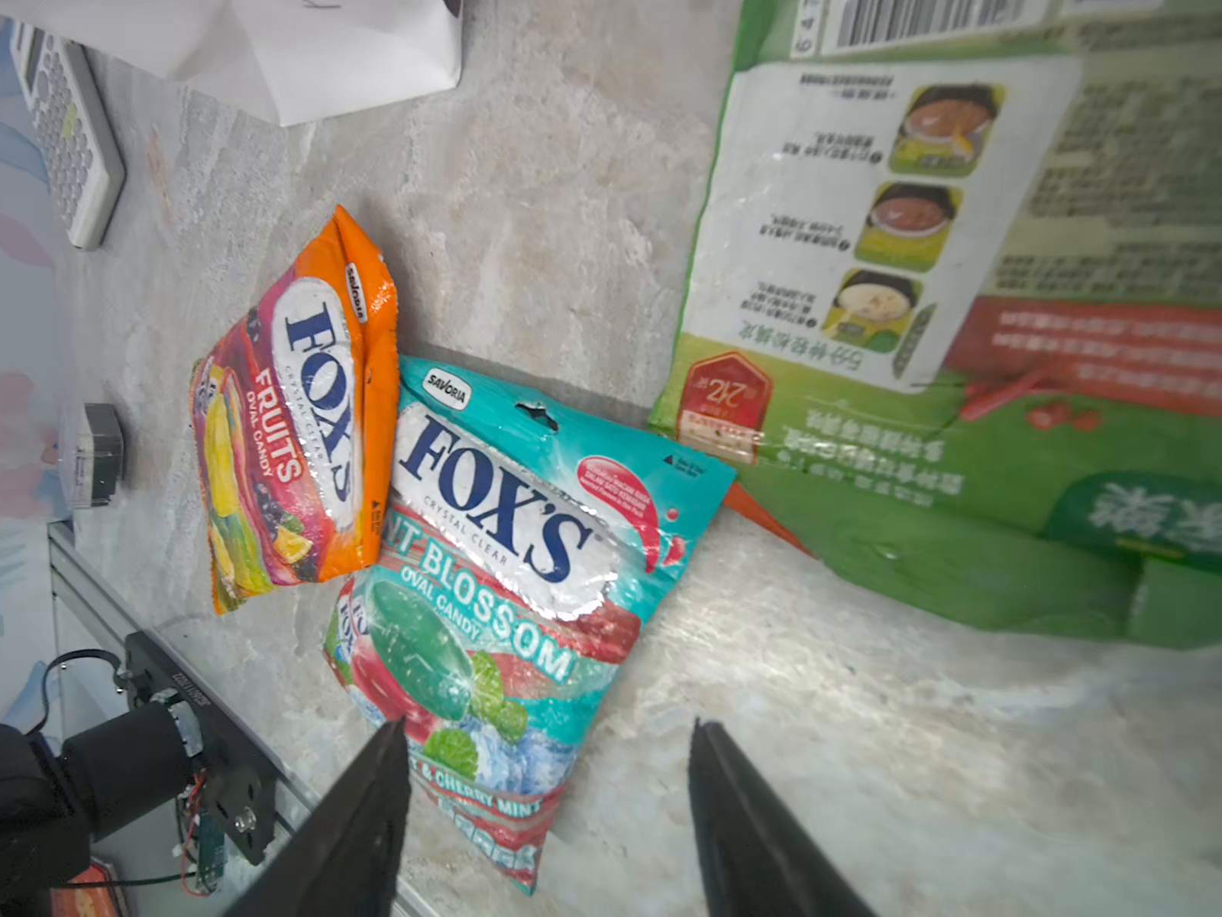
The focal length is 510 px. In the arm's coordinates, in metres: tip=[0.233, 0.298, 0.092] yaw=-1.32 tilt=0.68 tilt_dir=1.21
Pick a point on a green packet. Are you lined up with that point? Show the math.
Green packet: pixel (994, 361)
Where the gripper would land, going straight down: (685, 609)
Gap right in the image ≈ 0.068 m
Gap up in the image ≈ 0.067 m
Image right, in the arm's axes = (cos(yaw), sin(yaw)) = (cos(-1.32), sin(-1.32)) = (0.248, -0.969)
Image up, in the arm's axes = (-sin(yaw), cos(yaw)) = (0.969, 0.248)
Move = gap right × image right + gap up × image up = 0.068 × (0.248, -0.969) + 0.067 × (0.969, 0.248) = (0.082, -0.049) m
New position = tip + move = (0.233, 0.298) + (0.082, -0.049) = (0.315, 0.249) m
Length of the move = √(0.082² + (-0.049)²) = 0.096 m
Lined up (within 0.02 m)? 0.096 ≥ 0.02, so no
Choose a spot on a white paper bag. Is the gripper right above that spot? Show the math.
White paper bag: pixel (296, 62)
Where the gripper would land, going straight down: (685, 609)
Gap right in the image ≈ -0.144 m
Gap up in the image ≈ 0.180 m
Image right, in the arm's axes = (cos(yaw), sin(yaw)) = (cos(-1.32), sin(-1.32)) = (0.248, -0.969)
Image up, in the arm's axes = (-sin(yaw), cos(yaw)) = (0.969, 0.248)
Move = gap right × image right + gap up × image up = -0.144 × (0.248, -0.969) + 0.180 × (0.969, 0.248) = (0.139, 0.184) m
New position = tip + move = (0.233, 0.298) + (0.139, 0.184) = (0.372, 0.482) m
Length of the move = √(0.139² + 0.184²) = 0.231 m
Lined up (within 0.02 m)? 0.231 ≥ 0.02, so no
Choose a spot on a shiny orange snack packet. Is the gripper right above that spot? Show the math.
Shiny orange snack packet: pixel (296, 383)
Where the gripper would land, going straight down: (685, 609)
Gap right in the image ≈ -0.152 m
Gap up in the image ≈ 0.068 m
Image right, in the arm's axes = (cos(yaw), sin(yaw)) = (cos(-1.32), sin(-1.32)) = (0.248, -0.969)
Image up, in the arm's axes = (-sin(yaw), cos(yaw)) = (0.969, 0.248)
Move = gap right × image right + gap up × image up = -0.152 × (0.248, -0.969) + 0.068 × (0.969, 0.248) = (0.028, 0.164) m
New position = tip + move = (0.233, 0.298) + (0.028, 0.164) = (0.261, 0.462) m
Length of the move = √(0.028² + 0.164²) = 0.166 m
Lined up (within 0.02 m)? 0.166 ≥ 0.02, so no
